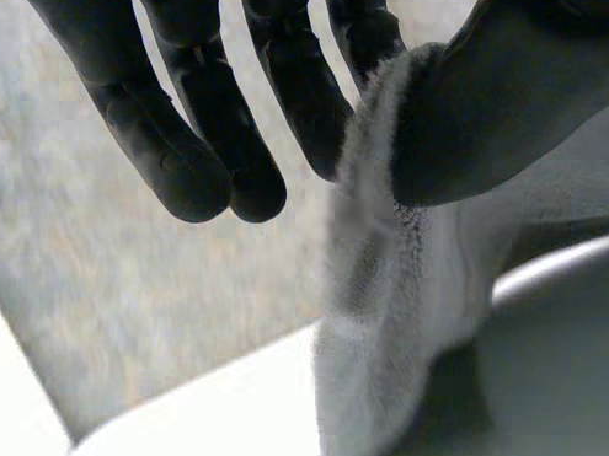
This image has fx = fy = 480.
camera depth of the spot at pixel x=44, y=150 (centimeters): 58.3
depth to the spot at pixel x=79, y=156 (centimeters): 59.0
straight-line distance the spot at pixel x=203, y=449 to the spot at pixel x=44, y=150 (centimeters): 38.5
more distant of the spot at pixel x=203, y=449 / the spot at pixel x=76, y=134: spot at pixel x=76, y=134
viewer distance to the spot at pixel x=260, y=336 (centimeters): 64.5
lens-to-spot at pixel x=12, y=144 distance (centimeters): 57.8
